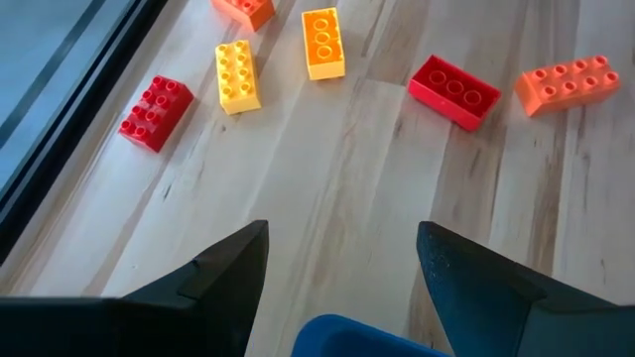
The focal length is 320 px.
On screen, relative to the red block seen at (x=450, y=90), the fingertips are lower.
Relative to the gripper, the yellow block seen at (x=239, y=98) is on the left.
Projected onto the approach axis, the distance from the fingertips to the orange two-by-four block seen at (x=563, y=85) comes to 16 cm.
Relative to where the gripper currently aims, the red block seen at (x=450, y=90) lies 9 cm to the right and 4 cm up.
